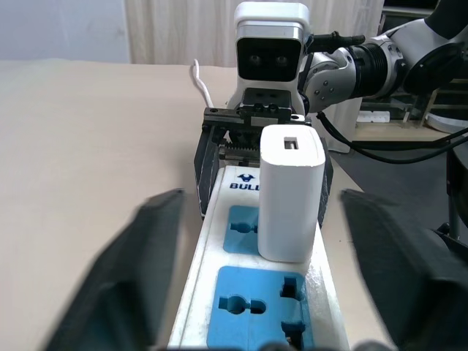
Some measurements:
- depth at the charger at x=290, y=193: 4 inches.
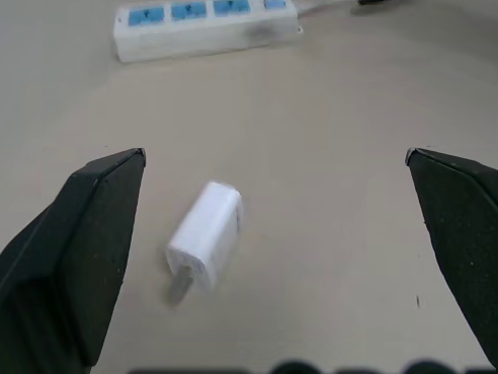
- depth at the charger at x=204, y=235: 8 inches.
